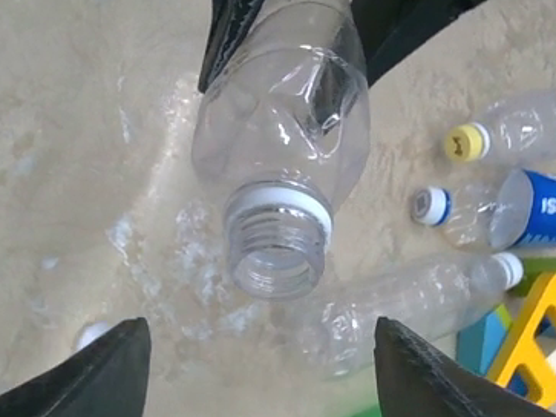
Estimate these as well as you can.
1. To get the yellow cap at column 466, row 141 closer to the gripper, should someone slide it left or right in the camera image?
left
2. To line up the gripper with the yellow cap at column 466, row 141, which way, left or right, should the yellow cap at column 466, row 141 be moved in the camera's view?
left
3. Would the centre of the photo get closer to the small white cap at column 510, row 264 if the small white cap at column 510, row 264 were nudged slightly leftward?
yes
